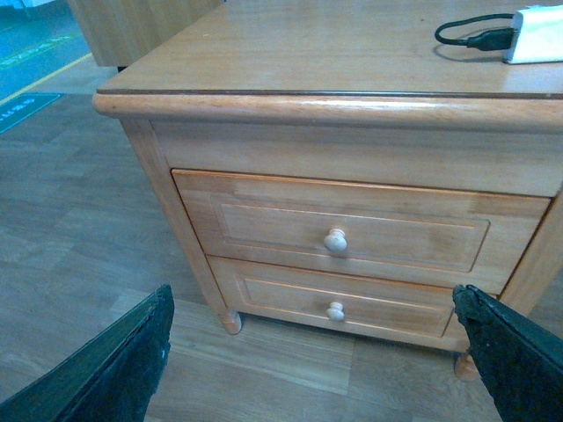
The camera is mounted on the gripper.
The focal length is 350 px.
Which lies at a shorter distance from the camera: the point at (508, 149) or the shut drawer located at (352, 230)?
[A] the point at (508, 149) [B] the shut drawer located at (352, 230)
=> A
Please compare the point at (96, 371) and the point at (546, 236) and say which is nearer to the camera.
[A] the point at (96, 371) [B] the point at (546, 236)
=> A
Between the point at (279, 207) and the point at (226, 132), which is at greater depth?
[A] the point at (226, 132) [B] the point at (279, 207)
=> B
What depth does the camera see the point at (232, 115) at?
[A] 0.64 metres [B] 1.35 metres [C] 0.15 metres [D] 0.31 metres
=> D
